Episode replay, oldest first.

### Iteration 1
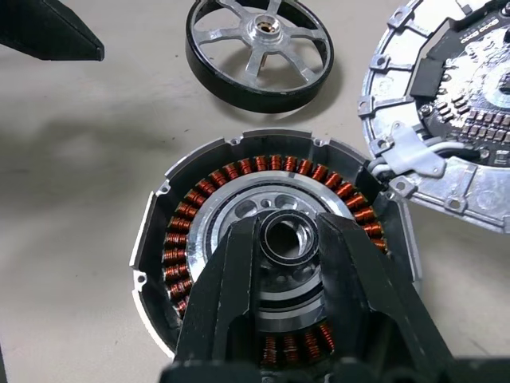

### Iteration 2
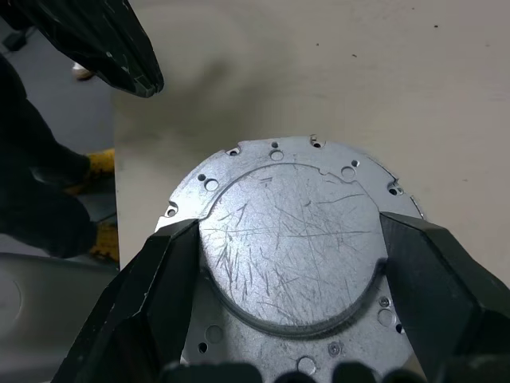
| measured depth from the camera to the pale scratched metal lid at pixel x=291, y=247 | 0.09 metres |
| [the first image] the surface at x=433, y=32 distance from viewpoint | 0.11 metres |
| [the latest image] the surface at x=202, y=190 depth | 0.11 metres |
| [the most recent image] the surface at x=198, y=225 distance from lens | 0.10 metres |
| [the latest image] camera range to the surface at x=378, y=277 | 0.09 metres |
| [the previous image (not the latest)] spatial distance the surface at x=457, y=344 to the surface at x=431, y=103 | 0.08 metres |
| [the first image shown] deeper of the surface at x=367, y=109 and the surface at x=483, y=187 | The surface at x=367, y=109 |
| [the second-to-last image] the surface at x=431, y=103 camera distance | 0.11 metres |
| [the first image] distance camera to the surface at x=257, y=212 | 0.11 metres |
